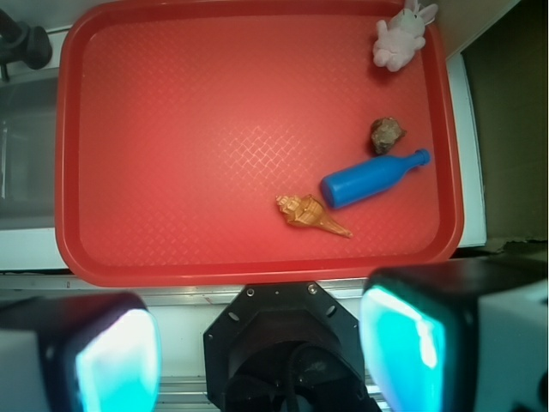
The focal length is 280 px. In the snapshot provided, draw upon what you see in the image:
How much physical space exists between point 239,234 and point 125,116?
0.577 feet

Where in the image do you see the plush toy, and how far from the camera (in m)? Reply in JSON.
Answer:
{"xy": [401, 36], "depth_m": 0.276}

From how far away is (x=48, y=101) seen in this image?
1.007 feet

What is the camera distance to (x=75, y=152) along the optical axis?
0.290 metres

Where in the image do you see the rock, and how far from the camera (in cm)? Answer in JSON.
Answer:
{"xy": [388, 134], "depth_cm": 26.9}

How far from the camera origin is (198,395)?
281 mm

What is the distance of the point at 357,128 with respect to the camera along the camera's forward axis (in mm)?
300

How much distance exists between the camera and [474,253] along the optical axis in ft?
0.995

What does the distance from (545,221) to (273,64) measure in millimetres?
310

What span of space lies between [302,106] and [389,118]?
8.9 centimetres

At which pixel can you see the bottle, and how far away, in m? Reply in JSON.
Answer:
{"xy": [373, 179], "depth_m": 0.265}

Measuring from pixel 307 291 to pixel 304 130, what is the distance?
0.544 feet

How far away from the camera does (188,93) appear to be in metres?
0.298

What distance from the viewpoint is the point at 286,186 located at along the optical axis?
29.5cm

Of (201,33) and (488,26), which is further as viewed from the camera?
(201,33)

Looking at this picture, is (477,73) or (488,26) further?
(477,73)

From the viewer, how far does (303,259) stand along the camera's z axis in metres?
0.292

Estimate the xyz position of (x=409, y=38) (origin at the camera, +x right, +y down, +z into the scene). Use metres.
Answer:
(0.154, -0.177, 0.276)

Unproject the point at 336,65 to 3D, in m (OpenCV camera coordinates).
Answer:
(0.083, -0.158, 0.303)

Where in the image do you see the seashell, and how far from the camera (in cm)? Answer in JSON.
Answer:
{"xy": [310, 214], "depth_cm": 26.9}
